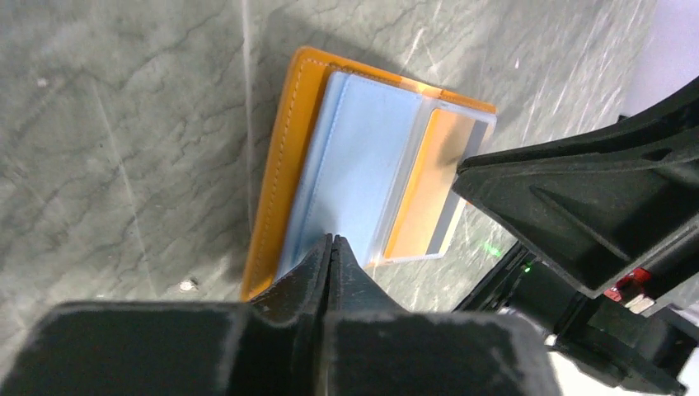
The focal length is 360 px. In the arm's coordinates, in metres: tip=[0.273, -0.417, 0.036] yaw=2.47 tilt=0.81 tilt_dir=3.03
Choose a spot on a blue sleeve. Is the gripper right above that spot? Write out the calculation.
Blue sleeve: at (358, 165)
Spot straight below the gripper: (306, 222)
Gap right in the picture ≈ 0.016 m
Gap up in the picture ≈ 0.030 m
Picture right, in the arm's axes = (cos(yaw), sin(yaw)) = (cos(2.47), sin(2.47)) = (-0.783, 0.622)
Picture up, in the arm's axes = (-sin(yaw), cos(yaw)) = (-0.622, -0.783)
Move = gap right × picture right + gap up × picture up = 0.016 × (-0.783, 0.622) + 0.030 × (-0.622, -0.783) = (-0.031, -0.014) m
Goal = tip + move = (0.273, -0.417) + (-0.031, -0.014) = (0.242, -0.431) m
Length of the move = √((-0.031)² + (-0.014)²) = 0.034 m
Lined up (within 0.02 m)? 0.034 ≥ 0.02, so no
